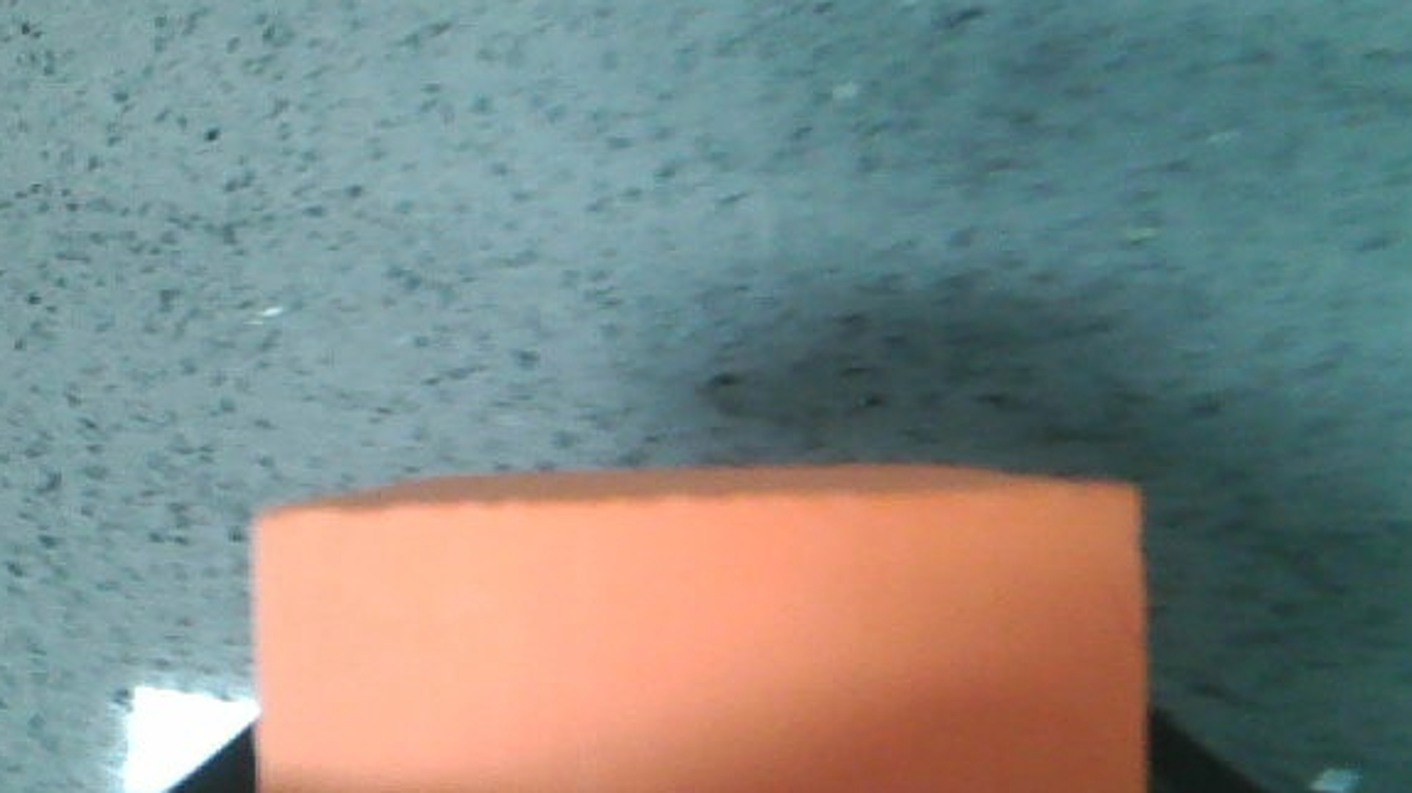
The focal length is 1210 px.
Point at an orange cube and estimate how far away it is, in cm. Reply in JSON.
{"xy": [701, 715], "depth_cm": 7.5}
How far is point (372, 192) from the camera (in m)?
0.203
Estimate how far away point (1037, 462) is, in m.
0.191
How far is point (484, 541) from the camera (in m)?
0.078
